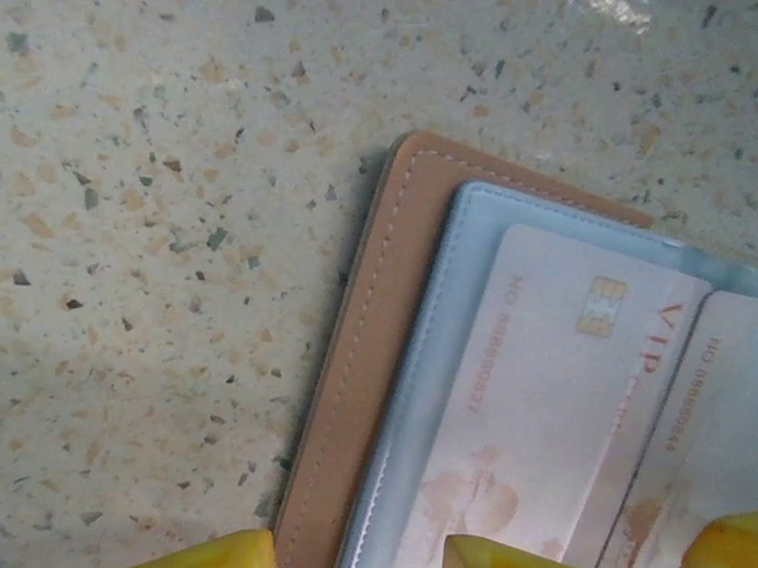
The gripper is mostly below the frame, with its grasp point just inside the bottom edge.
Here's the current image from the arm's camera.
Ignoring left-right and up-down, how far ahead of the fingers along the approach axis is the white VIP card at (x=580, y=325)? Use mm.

In the gripper's forward direction, the gap from the tips to the white VIP card at (x=580, y=325) measures 37mm.

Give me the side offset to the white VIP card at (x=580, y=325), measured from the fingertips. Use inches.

The left/right displacement of the white VIP card at (x=580, y=325) relative to the tool tip is 1.7in right.

